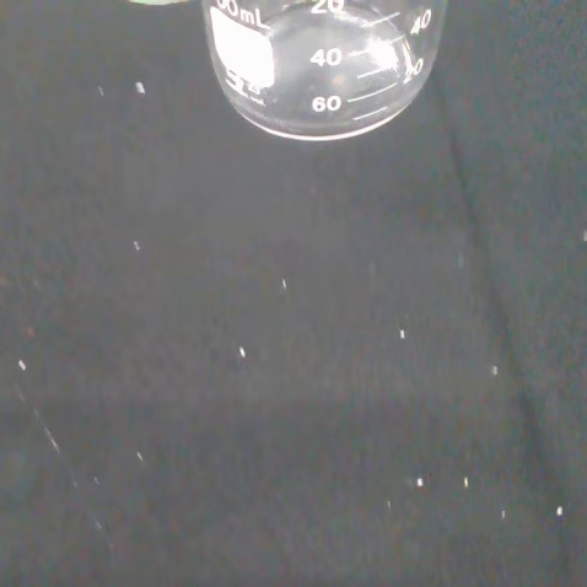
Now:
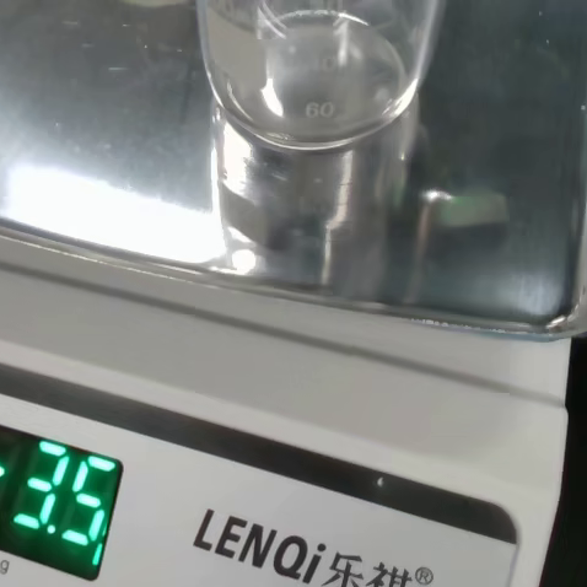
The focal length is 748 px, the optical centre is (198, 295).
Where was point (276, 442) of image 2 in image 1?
out of view
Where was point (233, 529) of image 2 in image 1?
out of view
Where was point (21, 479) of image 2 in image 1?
out of view
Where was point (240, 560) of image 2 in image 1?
out of view
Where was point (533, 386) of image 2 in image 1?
out of view
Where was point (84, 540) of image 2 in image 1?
out of view
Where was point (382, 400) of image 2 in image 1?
out of view
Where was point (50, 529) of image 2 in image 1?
out of view
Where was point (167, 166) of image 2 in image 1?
out of view
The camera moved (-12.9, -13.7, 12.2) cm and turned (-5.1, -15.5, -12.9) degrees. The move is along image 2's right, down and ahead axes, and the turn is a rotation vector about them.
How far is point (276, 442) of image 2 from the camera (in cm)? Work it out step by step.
Same point in image 1: out of view, so can't triangulate
Depth ≈ 15.2 cm
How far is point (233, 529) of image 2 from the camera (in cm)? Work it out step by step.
Same point in image 1: out of view, so can't triangulate
Depth ≈ 15.1 cm
